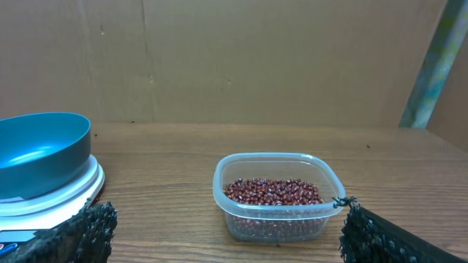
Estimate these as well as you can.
Looking at the image, the blue bowl seen at (44, 138) is positioned relative to the scale seen at (36, 214) in this vertical direction: up.
To line up with the blue bowl seen at (44, 138), the gripper should sidestep left.
The gripper lines up with the scale seen at (36, 214) by moving to the left.
